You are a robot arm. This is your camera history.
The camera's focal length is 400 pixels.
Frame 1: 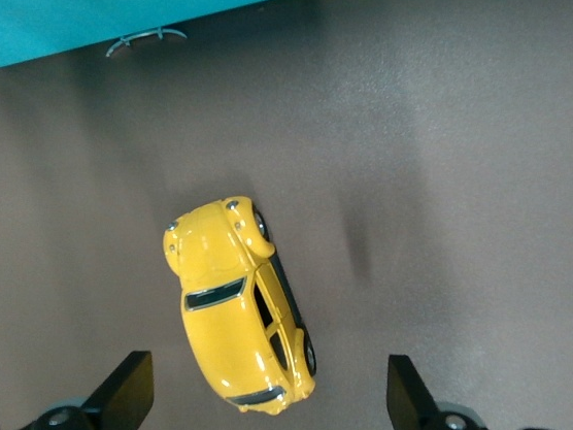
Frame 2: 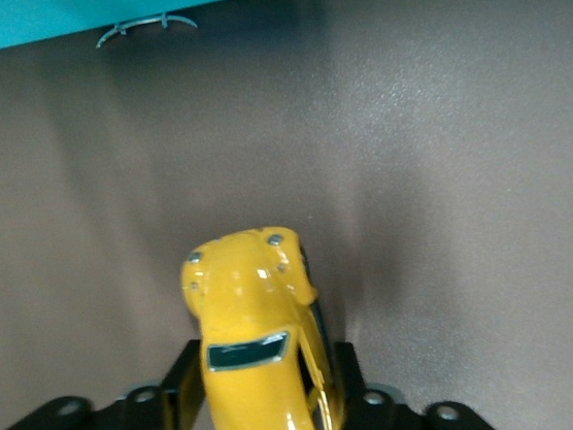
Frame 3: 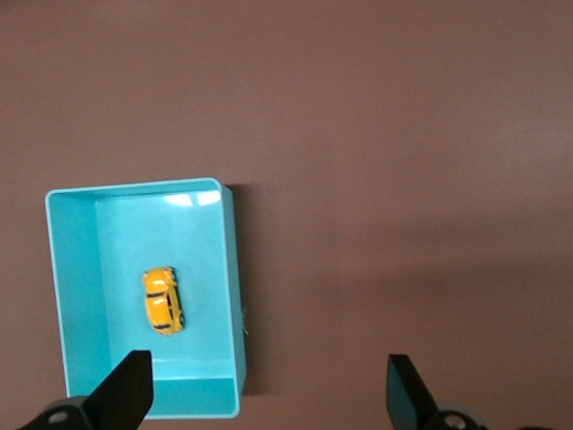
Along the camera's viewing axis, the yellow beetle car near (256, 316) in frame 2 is 12 centimetres out.
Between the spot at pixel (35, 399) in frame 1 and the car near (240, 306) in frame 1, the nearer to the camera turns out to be the car near (240, 306) in frame 1.
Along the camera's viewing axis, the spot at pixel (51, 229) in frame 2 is 18 centimetres out.
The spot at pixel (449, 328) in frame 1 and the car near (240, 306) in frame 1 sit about 10 centimetres from each other.
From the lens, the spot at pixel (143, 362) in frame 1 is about 14 centimetres away.
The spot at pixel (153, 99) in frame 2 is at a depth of 16 centimetres.
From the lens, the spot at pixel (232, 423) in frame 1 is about 21 centimetres away.
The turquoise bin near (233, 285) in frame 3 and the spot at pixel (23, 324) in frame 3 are 38 centimetres apart.
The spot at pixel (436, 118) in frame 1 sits 17 centimetres from the camera.
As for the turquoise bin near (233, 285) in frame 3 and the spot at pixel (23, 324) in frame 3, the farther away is the spot at pixel (23, 324) in frame 3.
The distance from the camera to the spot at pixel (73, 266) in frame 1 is 22 centimetres.
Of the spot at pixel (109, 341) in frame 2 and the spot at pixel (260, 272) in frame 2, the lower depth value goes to the spot at pixel (260, 272) in frame 2.
